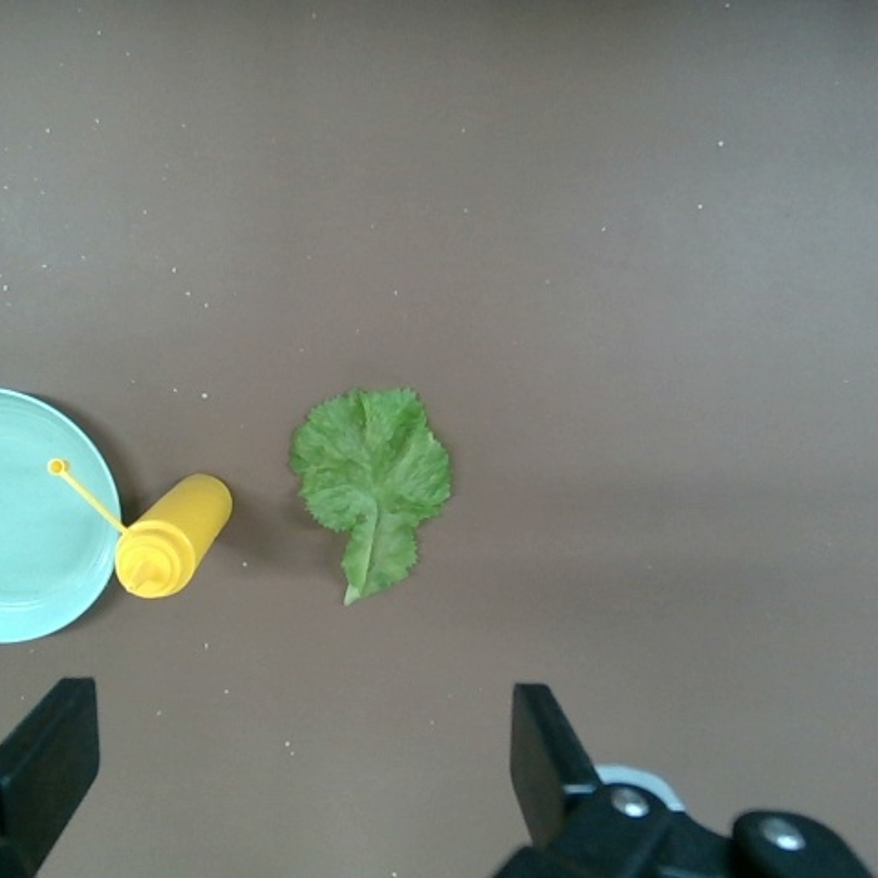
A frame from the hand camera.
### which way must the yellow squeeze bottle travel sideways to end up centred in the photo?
right

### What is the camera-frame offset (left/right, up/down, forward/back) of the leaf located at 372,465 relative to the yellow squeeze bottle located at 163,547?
right 12.2cm, up 4.3cm, forward 13.4cm

